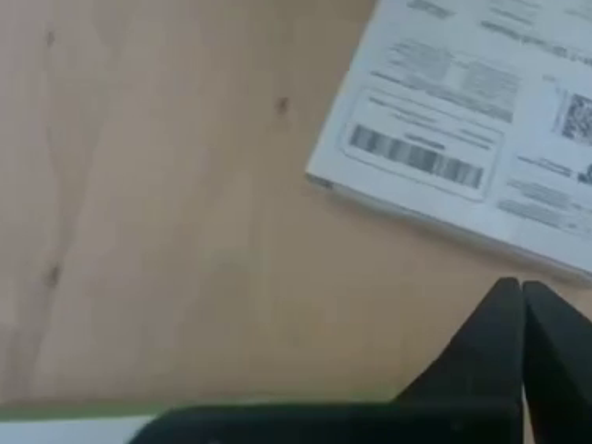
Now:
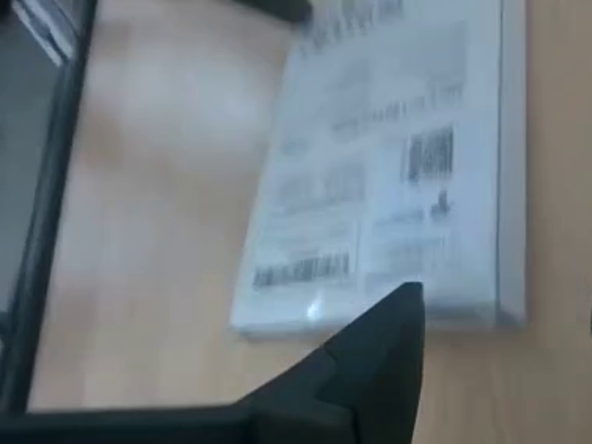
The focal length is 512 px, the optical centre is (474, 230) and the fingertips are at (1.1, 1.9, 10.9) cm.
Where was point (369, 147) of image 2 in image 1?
[525, 71]
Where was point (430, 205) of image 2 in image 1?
[579, 170]
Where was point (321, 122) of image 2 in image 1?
[471, 1]
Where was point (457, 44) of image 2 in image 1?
out of view
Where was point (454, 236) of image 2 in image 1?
out of view
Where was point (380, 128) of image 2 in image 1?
[542, 59]
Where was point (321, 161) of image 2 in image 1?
[464, 49]
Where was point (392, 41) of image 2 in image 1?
out of view
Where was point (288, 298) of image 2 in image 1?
[394, 177]
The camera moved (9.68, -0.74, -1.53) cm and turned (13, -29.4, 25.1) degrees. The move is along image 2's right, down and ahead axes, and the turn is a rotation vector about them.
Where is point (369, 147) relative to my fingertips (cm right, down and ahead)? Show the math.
In image 1: (525, 71)
Lens distortion: small
Without the rotation = (525, 71) rotated by (-13, 29.4, -25.1) degrees = (751, 106)
Shift in x = 751 - 369 = 382 px
Pixels from centre = 751 - 474 = 277 px
Depth = (focal length * move right - pixels from centre * move ahead) / shift = (512 * 9.68 - 277 * (-1.53)) / 382 = (4956.16 - (-423.81)) / 382 = 5379.97 / 382 = 14.1 cm
Right of the camera = (x - centre x) * depth / focal length = (369 - 474) * 14.1 / 512 = -2.9 cm
Down from the camera = (y - centre y) * depth / focal length = (147 - 230) * 14.1 / 512 = -2.3 cm
From the fingertips = (right, down, depth) - fingertips = (-2.9, -2.3, 14.1) - (1.1, 1.9, 10.9) = (-4.0, -4.2, 3.2) cm
Is that point where the fingertips would close? no
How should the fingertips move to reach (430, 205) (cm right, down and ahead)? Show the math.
In image 1: (579, 170)
Lens distortion: small
Without the rotation = (579, 170) rotated by (-13, 29.4, -25.1) degrees = (883, 168)
Shift in x = 883 - 430 = 453 px
Pixels from centre = 883 - 474 = 409 px
Depth = (focal length * move right - pixels from centre * move ahead) / shift = (512 * 9.68 - 409 * (-1.53)) / 453 = (4956.16 - (-625.77)) / 453 = 5581.93 / 453 = 12.3 cm
Right of the camera = (x - centre x) * depth / focal length = (430 - 474) * 12.3 / 512 = -1.1 cm
Down from the camera = (y - centre y) * depth / focal length = (205 - 230) * 12.3 / 512 = -0.6 cm
From the fingertips = (right, down, depth) - fingertips = (-1.1, -0.6, 12.3) - (1.1, 1.9, 10.9) = (-2.2, -2.5, 1.4) cm
Is that point where the fingertips would close? no
